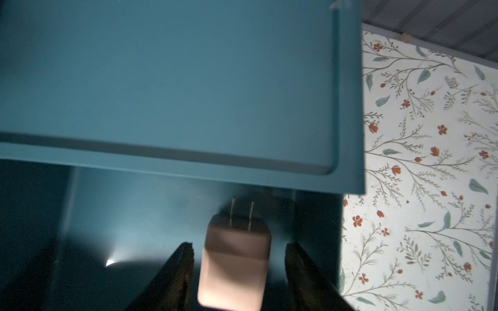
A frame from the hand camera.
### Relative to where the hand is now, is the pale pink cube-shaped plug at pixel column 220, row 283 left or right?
left

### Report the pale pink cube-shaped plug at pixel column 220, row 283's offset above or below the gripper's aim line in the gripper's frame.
down 0.027 m

